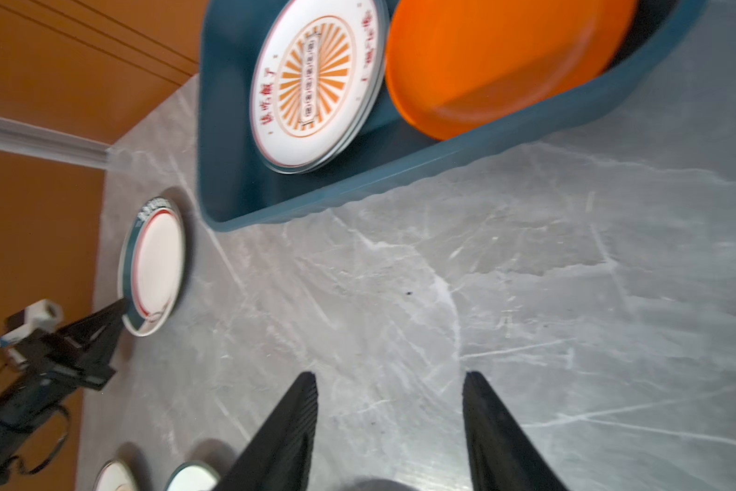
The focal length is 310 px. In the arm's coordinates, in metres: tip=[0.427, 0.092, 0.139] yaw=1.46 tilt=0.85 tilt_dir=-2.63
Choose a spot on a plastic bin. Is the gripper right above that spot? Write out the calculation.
Plastic bin: at (248, 195)
Where the gripper would land: (495, 326)
Offset right in the picture ≈ -0.230 m
Offset up in the picture ≈ 0.105 m
Picture right, in the arm's axes = (cos(yaw), sin(yaw)) = (cos(1.46), sin(1.46)) = (0.111, 0.994)
Picture up, in the arm's axes = (-sin(yaw), cos(yaw)) = (-0.994, 0.111)
Move = offset right × picture right + offset up × picture up = -0.230 × (0.111, 0.994) + 0.105 × (-0.994, 0.111) = (-0.130, -0.217) m
Goal = tip + move = (0.427, 0.092) + (-0.130, -0.217) = (0.297, -0.125) m
Distance to move = √((-0.130)² + (-0.217)²) = 0.253 m
Lined up (within 0.02 m)? 0.253 ≥ 0.02, so no
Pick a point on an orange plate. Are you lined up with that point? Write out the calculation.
Orange plate: at (512, 20)
Where the gripper would land: (495, 326)
Offset right in the picture ≈ 0.028 m
Offset up in the picture ≈ 0.181 m
Picture right, in the arm's axes = (cos(yaw), sin(yaw)) = (cos(1.46), sin(1.46)) = (0.111, 0.994)
Picture up, in the arm's axes = (-sin(yaw), cos(yaw)) = (-0.994, 0.111)
Move = offset right × picture right + offset up × picture up = 0.028 × (0.111, 0.994) + 0.181 × (-0.994, 0.111) = (-0.177, 0.048) m
Goal = tip + move = (0.427, 0.092) + (-0.177, 0.048) = (0.250, 0.140) m
Distance to move = √((-0.177)² + 0.048²) = 0.183 m
Lined up (within 0.02 m)? 0.183 ≥ 0.02, so no
